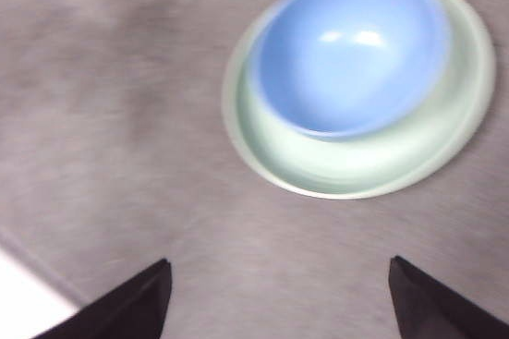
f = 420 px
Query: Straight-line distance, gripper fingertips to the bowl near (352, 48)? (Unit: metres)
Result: 0.284
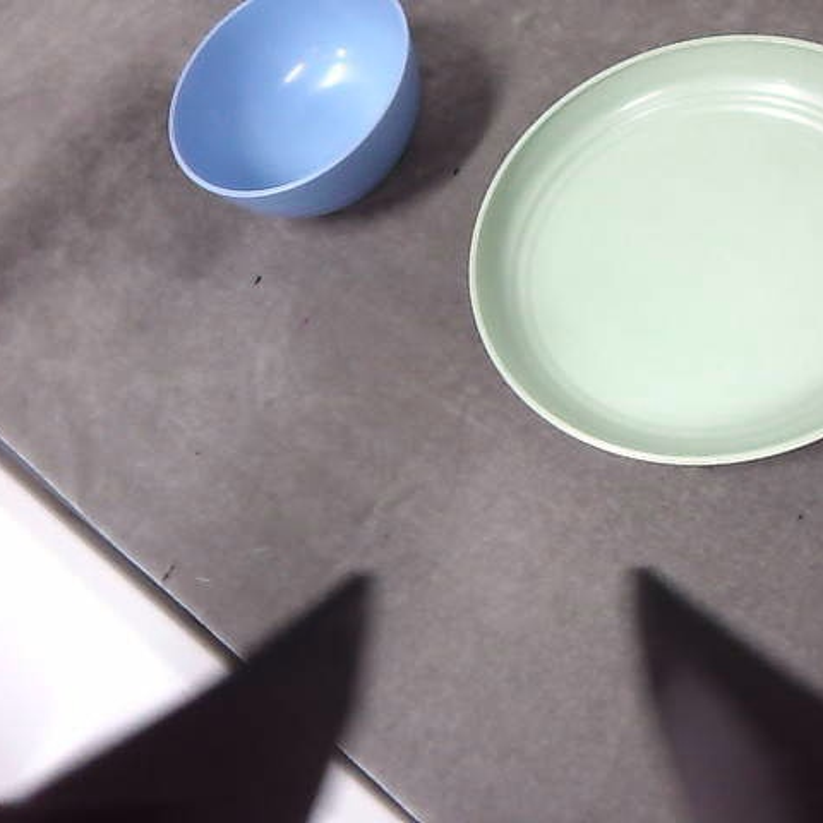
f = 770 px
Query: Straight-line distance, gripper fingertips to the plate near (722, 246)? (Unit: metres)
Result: 0.261
